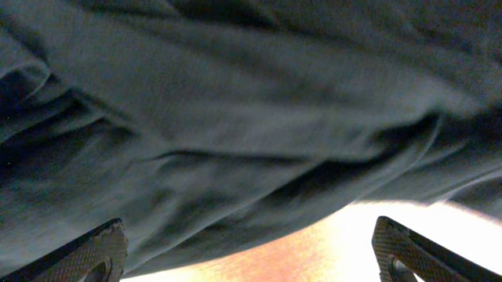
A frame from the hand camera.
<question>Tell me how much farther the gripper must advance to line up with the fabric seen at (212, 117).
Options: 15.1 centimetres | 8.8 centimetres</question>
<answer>8.8 centimetres</answer>
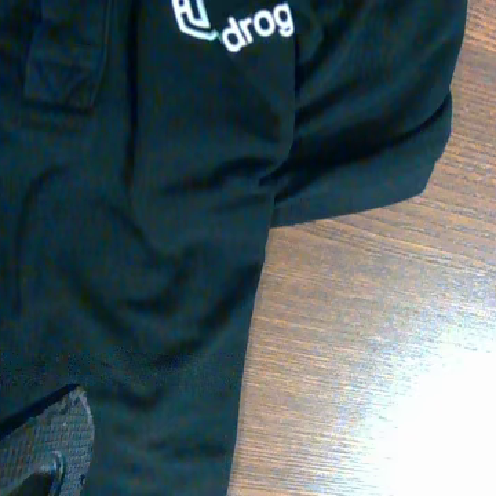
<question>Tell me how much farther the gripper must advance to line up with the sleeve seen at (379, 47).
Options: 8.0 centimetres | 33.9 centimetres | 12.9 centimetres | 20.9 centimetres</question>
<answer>12.9 centimetres</answer>
